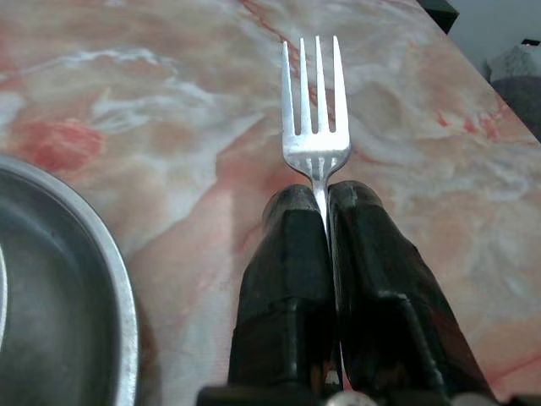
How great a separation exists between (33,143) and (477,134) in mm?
307

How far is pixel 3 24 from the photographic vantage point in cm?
26.0

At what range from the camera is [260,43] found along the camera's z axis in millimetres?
308

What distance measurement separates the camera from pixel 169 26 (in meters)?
0.30

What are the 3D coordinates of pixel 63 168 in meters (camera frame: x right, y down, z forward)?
(-0.111, -0.017, 0.182)

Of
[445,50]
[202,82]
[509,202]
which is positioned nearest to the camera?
[509,202]

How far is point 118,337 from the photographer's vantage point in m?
0.10

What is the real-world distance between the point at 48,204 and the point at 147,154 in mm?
70

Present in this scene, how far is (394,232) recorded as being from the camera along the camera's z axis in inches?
2.84

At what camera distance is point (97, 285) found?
121 millimetres

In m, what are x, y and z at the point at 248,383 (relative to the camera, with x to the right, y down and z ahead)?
(-0.004, 0.034, 0.062)

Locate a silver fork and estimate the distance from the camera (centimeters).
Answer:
(318, 150), 11.7 centimeters

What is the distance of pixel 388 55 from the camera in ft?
1.10

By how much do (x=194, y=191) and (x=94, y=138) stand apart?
7.2 centimetres

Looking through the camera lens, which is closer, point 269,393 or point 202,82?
point 269,393

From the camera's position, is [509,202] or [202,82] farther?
[202,82]

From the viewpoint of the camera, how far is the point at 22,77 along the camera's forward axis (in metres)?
0.23
